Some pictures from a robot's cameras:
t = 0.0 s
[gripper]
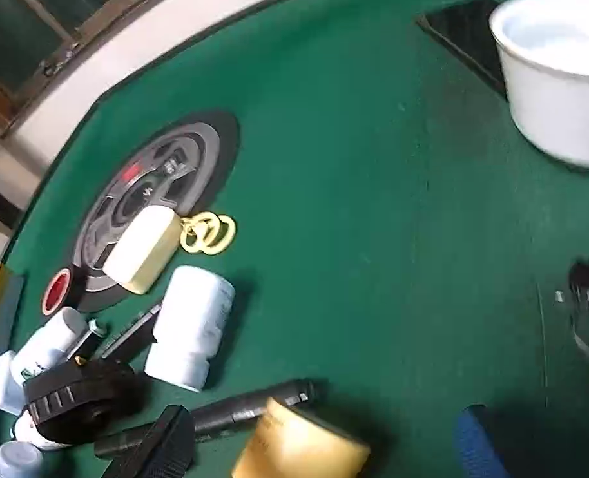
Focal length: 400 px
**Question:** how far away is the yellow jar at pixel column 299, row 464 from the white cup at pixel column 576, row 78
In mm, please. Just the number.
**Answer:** 175

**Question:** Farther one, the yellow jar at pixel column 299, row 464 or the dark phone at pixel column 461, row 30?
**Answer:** dark phone

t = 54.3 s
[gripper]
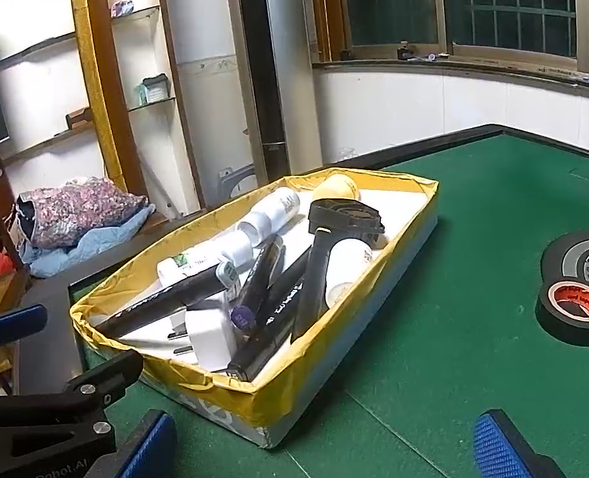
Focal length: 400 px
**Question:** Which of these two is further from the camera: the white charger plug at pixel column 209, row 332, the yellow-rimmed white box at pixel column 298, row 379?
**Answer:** white charger plug

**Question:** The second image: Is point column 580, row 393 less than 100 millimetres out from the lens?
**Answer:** No

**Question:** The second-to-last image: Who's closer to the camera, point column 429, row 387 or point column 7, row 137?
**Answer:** point column 429, row 387

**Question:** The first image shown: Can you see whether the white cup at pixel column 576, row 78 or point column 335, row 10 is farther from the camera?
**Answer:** point column 335, row 10

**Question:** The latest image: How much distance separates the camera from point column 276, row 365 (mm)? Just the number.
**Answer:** 165

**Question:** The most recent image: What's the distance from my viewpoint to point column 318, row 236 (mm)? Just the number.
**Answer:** 329

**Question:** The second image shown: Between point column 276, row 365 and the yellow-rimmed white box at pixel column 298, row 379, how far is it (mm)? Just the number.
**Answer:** 17

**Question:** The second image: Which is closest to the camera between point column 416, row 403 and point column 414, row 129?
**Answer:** point column 416, row 403

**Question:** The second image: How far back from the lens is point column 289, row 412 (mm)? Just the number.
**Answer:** 173

